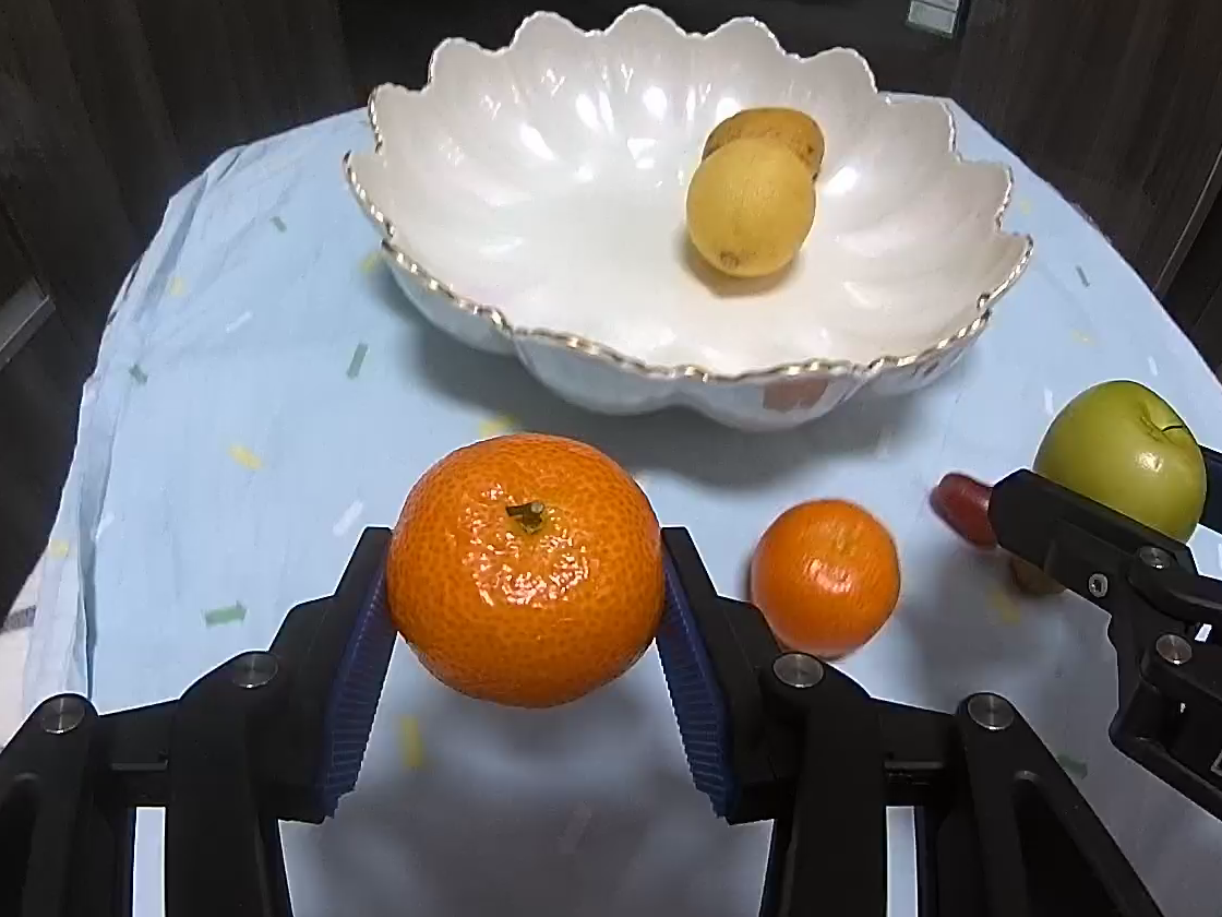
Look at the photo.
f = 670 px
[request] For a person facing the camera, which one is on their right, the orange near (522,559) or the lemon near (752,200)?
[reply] The orange
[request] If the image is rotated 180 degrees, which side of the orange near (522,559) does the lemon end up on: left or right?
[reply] Left
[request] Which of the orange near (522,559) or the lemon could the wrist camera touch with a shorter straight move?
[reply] The orange
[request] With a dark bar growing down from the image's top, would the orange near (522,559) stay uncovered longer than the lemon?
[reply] Yes
